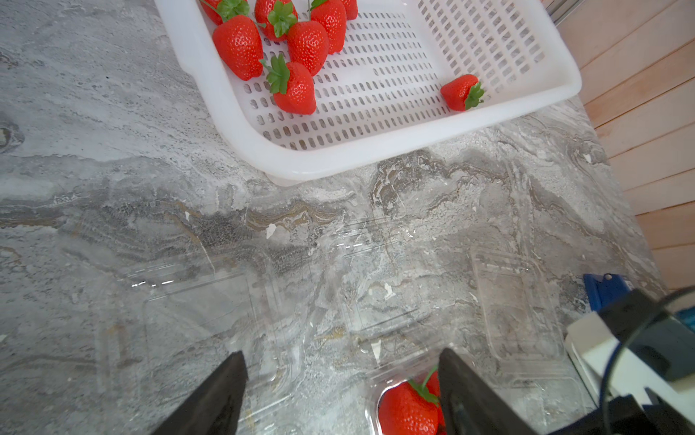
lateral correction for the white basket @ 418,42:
right by 10.5 cm
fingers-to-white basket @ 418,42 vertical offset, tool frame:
up by 14.2 cm
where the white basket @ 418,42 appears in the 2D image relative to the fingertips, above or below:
above
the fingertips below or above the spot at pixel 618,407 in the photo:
above
